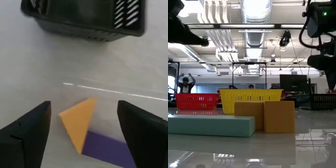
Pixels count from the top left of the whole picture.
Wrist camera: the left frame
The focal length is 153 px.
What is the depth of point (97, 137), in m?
0.168
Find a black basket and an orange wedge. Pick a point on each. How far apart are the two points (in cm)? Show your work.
Black basket: pixel (84, 18), depth ≈ 18.7 cm
Orange wedge: pixel (79, 122), depth ≈ 14.5 cm
Difference across the image ≈ 11.7 cm
Depth difference = 18.7 − 14.5 = 4.2 cm
Total distance = √(difference across the image² + depth difference²) = √(11.7² + 4.2²) = 12.4 cm
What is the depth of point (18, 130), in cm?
6.4
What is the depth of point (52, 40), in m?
0.182
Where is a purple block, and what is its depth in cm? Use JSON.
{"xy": [108, 149], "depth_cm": 16.9}
